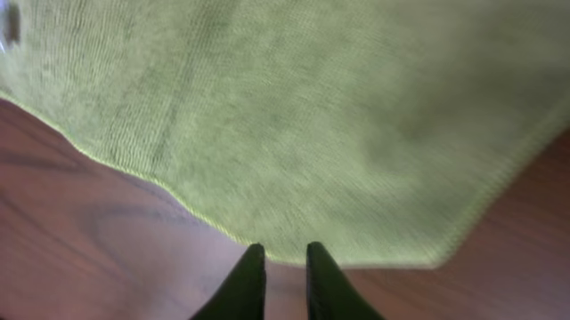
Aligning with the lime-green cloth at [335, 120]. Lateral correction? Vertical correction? Right 2.6 cm / up 2.9 cm
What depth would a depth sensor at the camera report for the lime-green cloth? About 14.2 cm
